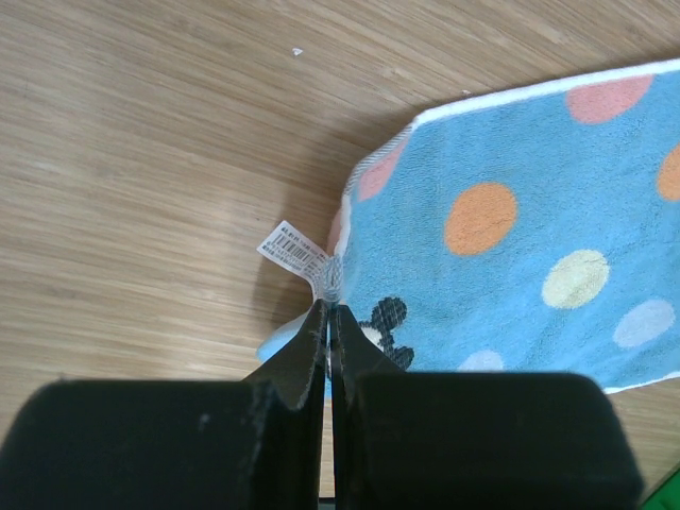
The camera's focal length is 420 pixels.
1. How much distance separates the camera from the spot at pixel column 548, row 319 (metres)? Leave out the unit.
0.288
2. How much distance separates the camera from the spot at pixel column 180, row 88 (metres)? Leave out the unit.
0.172
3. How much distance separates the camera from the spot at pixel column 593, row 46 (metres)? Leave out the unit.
0.200
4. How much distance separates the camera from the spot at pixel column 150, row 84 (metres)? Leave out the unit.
0.169
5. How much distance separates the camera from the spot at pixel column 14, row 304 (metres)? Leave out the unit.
0.202
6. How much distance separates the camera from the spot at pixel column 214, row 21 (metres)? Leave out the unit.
0.163
